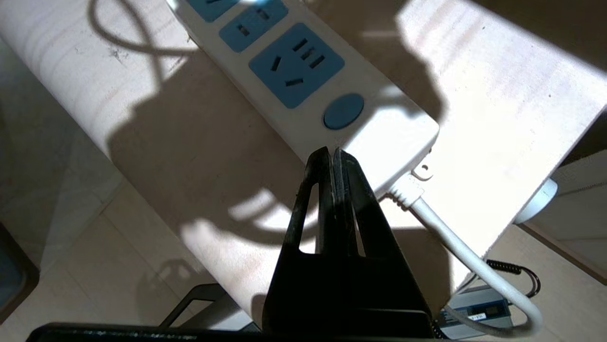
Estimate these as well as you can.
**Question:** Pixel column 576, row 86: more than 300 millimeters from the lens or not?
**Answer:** No.

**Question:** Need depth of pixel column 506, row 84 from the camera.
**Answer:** Approx. 144 millimeters.

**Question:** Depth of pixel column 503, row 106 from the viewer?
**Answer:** Approx. 144 millimeters.

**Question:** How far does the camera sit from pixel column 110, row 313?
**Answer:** Approx. 1018 millimeters.

